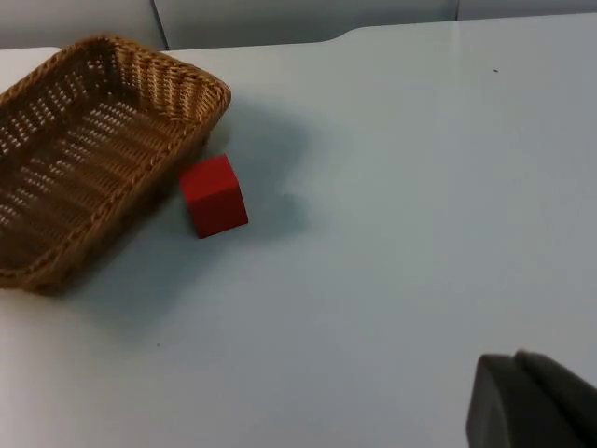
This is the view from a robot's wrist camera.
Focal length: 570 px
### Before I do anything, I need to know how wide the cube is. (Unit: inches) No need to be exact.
2

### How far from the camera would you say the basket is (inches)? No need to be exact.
23

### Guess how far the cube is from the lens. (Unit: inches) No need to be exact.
19

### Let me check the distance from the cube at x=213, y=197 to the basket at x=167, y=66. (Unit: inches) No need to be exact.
7

